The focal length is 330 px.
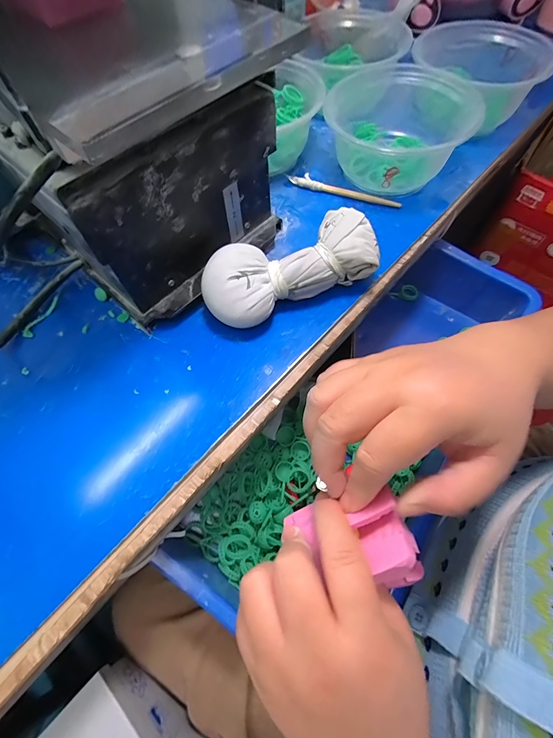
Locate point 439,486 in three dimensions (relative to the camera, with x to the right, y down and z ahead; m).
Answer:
(0.079, 0.057, 0.160)

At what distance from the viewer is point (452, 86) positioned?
308 millimetres

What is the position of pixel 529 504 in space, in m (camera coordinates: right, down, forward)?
(0.150, 0.080, 0.195)

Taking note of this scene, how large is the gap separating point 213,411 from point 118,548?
0.335 ft

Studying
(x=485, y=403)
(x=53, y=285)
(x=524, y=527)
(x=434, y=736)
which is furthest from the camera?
(x=53, y=285)

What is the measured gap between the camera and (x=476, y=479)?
0.509 feet

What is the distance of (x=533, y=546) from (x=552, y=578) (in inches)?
0.65

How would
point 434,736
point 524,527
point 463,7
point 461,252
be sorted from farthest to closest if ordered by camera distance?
point 463,7
point 461,252
point 434,736
point 524,527

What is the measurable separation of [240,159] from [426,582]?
34.4cm

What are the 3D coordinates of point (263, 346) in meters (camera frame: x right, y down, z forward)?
(-0.010, -0.018, 0.262)

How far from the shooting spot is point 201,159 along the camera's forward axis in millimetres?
209

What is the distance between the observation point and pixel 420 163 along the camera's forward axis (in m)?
0.28

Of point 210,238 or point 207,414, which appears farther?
point 210,238

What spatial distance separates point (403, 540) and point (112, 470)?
0.614ft

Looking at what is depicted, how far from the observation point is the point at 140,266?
0.23m

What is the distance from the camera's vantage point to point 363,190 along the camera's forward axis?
32.6 cm

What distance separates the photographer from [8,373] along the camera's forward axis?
0.851 feet

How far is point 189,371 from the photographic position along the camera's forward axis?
25.5 cm

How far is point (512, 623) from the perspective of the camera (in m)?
0.17

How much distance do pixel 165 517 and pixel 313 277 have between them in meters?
0.20

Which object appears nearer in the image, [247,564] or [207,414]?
[207,414]

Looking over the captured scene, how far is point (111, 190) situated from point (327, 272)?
151 millimetres

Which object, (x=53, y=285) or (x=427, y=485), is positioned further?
(x=53, y=285)
